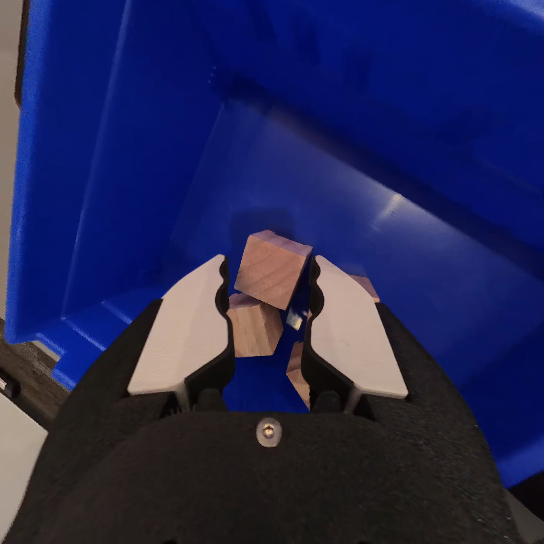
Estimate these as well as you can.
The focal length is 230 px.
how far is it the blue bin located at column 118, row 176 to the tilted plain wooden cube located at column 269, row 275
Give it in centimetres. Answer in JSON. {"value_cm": 10.4}
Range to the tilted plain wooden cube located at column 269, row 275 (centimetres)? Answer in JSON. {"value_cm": 14.6}
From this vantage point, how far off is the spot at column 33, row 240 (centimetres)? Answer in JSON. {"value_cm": 11.3}
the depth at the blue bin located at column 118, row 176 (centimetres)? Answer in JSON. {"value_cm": 13.0}
